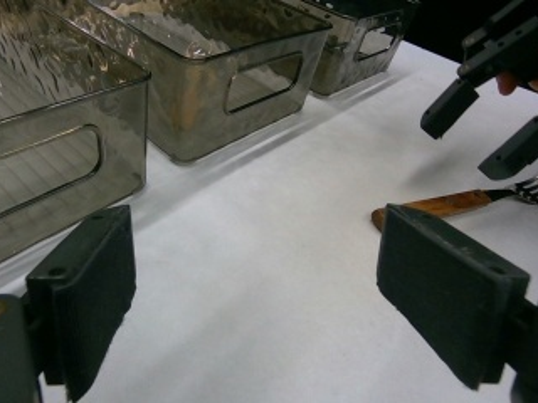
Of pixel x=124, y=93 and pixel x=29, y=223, pixel x=124, y=93 is higher.
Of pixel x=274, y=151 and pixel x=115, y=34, pixel x=115, y=34 is higher.
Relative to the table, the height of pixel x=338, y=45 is 5.3 centimeters.
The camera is 16.3 centimeters above the table.
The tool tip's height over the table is 8.1 centimeters.
